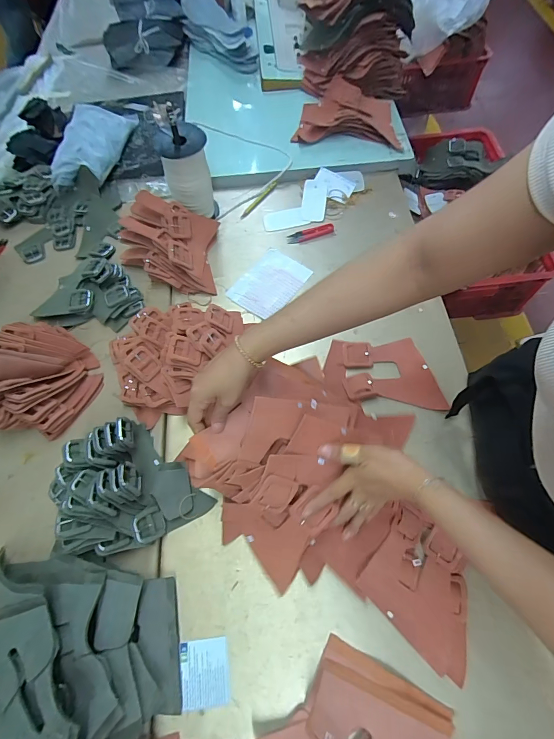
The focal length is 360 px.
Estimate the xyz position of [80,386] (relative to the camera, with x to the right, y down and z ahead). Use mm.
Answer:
(-345, 31, 625)

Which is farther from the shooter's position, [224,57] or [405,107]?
[405,107]

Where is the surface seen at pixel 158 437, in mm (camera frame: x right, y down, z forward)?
(-197, 113, 593)

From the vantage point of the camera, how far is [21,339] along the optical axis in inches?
23.18

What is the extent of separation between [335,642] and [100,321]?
65.4 centimetres

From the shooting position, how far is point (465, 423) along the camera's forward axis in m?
0.570

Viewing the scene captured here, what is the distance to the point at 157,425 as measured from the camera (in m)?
0.597

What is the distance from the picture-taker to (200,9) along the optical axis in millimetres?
967

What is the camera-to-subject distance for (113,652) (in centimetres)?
43.5

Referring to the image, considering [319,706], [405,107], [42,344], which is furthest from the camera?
[405,107]

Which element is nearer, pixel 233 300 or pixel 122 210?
pixel 233 300

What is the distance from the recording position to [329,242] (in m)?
0.747

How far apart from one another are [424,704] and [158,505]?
0.418 m

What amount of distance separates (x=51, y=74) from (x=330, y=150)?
883mm

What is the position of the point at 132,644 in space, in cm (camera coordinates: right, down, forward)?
(-18.2, 34.6, 44.7)

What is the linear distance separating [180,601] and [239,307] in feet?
1.614

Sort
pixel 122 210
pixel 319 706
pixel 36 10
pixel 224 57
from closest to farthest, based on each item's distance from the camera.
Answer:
1. pixel 319 706
2. pixel 122 210
3. pixel 224 57
4. pixel 36 10

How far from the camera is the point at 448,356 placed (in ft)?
2.009

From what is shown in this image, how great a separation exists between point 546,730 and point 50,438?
779 mm

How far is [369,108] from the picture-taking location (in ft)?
2.777

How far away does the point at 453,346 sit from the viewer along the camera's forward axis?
0.613m

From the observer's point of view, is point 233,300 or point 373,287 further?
point 233,300

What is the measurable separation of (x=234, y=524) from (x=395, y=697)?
0.282 metres
